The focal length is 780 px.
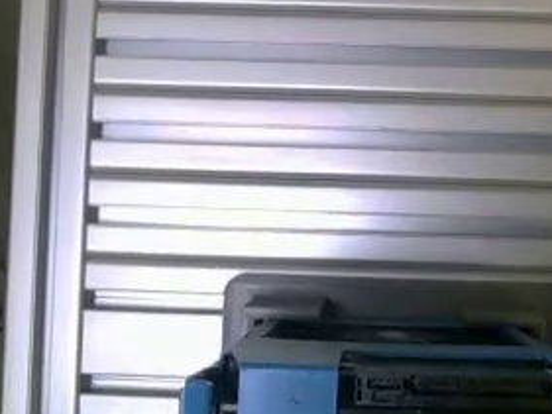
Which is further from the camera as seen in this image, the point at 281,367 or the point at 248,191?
the point at 248,191

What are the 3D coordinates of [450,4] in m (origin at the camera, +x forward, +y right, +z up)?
(0.354, 0.082, 0.095)

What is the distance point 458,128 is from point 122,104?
0.159 metres

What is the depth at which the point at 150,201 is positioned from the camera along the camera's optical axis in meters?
0.373

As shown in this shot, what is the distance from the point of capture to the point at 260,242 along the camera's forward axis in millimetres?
365

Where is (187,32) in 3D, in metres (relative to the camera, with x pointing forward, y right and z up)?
(0.371, -0.041, 0.083)

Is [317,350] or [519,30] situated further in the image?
[519,30]

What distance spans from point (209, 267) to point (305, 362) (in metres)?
0.167

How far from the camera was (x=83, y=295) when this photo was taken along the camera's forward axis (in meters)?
0.376

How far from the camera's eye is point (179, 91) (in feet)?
1.220

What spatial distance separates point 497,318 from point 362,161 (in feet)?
0.309

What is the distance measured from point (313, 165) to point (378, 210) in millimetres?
37

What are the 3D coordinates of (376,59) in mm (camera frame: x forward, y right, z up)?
(358, 47, 69)

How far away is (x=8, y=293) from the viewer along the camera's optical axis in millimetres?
380

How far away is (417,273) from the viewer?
0.354m

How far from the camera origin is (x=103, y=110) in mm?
376

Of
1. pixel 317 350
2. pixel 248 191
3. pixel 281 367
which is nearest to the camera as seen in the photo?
pixel 281 367

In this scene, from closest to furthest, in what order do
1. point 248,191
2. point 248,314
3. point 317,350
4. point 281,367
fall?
point 281,367, point 317,350, point 248,314, point 248,191

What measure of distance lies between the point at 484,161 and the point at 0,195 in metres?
1.061

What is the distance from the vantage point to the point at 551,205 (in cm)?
34.7

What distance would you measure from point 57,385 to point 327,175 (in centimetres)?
16.0

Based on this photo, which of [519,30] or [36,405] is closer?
[519,30]

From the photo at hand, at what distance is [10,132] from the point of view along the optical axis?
1270 millimetres
